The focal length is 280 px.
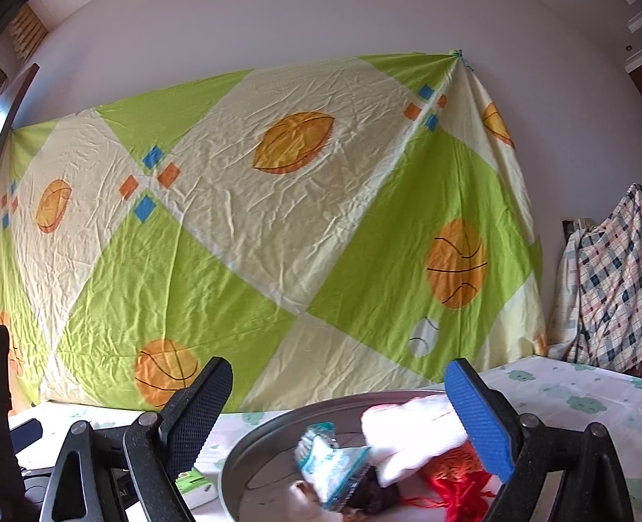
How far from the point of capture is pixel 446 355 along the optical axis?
0.458 meters

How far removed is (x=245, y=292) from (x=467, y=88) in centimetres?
67.4

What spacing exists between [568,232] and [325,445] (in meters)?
0.774

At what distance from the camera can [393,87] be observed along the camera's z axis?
495mm

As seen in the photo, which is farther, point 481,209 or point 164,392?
point 481,209

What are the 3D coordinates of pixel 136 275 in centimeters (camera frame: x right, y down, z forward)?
(-31.9, 1.9, 40.8)

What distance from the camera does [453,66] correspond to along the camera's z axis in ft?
1.717

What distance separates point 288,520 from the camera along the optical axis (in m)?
0.147

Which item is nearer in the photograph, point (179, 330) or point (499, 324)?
point (179, 330)

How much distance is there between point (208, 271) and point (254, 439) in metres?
0.268

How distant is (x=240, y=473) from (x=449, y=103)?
73.5 centimetres

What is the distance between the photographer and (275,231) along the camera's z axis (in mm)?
440

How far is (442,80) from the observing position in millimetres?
514

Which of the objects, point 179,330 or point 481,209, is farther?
point 481,209

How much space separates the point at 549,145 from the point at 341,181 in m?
0.641

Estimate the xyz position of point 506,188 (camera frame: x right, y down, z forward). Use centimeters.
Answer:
(37.9, -15.9, 47.5)

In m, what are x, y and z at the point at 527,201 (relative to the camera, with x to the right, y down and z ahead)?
(0.436, -0.138, 0.469)

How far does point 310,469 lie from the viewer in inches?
7.86

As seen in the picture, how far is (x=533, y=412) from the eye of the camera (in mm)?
253

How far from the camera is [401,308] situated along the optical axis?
470 millimetres

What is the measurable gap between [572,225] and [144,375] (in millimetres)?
1065
